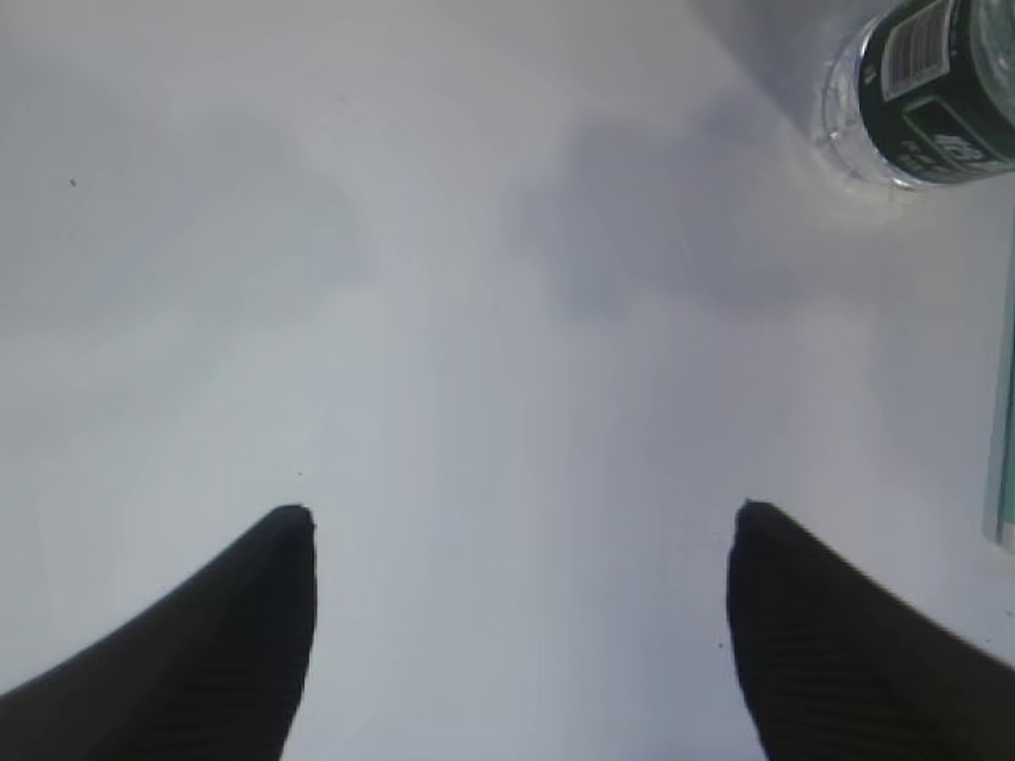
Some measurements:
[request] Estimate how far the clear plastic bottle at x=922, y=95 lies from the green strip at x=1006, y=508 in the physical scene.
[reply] Approximately 15.8 centimetres
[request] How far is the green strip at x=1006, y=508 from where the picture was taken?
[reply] Approximately 28.1 centimetres
